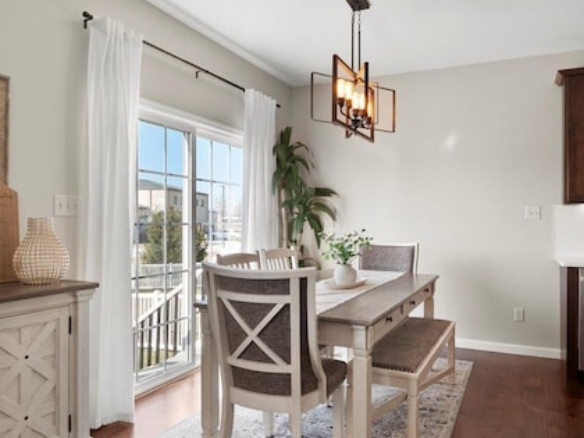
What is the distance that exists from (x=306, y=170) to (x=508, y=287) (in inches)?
94.4

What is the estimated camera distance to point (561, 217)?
386cm

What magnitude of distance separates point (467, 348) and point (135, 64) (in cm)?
368

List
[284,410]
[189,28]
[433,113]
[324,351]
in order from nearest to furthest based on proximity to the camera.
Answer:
[284,410], [324,351], [189,28], [433,113]

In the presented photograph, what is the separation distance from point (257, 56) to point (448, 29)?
174 cm

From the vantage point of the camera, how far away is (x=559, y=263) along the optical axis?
3590 millimetres

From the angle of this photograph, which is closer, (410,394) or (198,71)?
(410,394)

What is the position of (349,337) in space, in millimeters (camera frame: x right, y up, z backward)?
(263, -532, -2000)

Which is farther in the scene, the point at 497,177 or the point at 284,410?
the point at 497,177

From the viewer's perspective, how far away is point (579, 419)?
8.55ft

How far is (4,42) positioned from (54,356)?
5.15ft

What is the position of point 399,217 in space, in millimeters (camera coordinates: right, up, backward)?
(1112, 12, -4558)

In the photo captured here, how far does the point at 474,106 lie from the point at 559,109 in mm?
730

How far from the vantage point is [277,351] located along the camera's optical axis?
189cm

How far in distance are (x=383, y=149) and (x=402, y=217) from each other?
0.74 meters

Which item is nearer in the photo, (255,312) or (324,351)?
(255,312)

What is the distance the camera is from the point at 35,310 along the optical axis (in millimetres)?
2053

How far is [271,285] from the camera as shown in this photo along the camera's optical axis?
6.01ft

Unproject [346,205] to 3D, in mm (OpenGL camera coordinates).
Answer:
(601, 146, -4839)

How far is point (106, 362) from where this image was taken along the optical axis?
2.74m

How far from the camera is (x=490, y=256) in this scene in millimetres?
4128

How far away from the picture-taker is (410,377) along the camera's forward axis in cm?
215

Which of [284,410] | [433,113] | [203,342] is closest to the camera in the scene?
[284,410]
